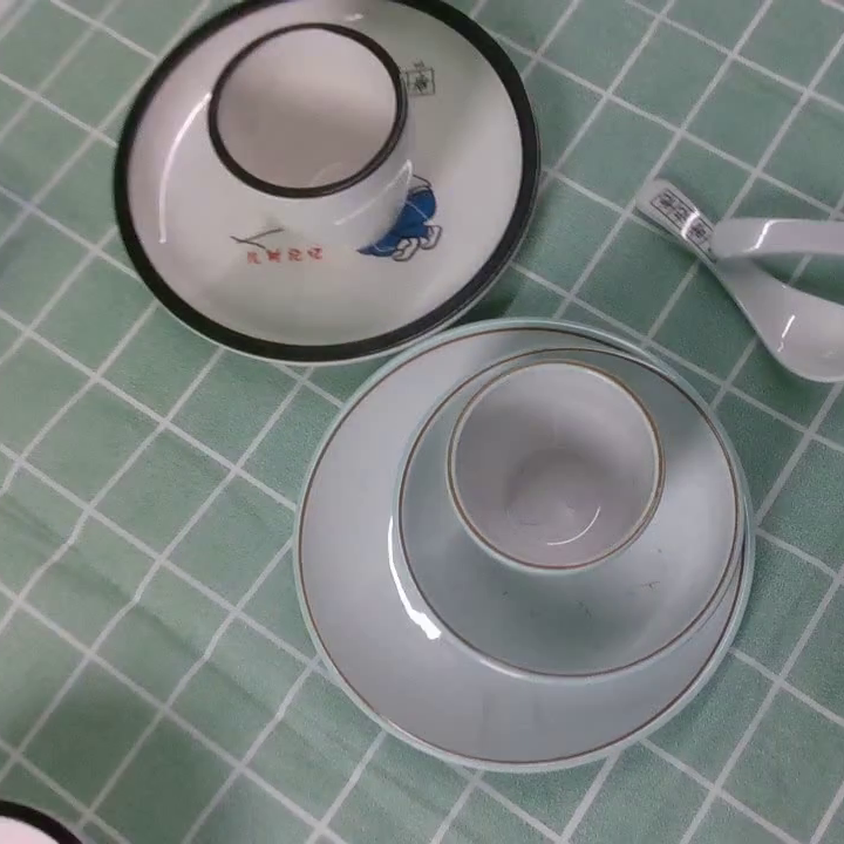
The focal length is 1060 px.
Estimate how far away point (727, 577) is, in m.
0.407
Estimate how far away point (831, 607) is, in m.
0.418
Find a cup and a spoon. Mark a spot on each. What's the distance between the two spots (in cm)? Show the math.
Cup: at (307, 121), depth ≈ 41.4 cm
Spoon: at (823, 338), depth ≈ 43.7 cm
Gap across the image ≈ 22.3 cm
Depth gap = 43.7 − 41.4 = 2.3 cm
Distance = √(gap across the image² + depth gap²) = √(22.3² + 2.3²) = 22.4 cm
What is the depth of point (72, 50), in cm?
51.9
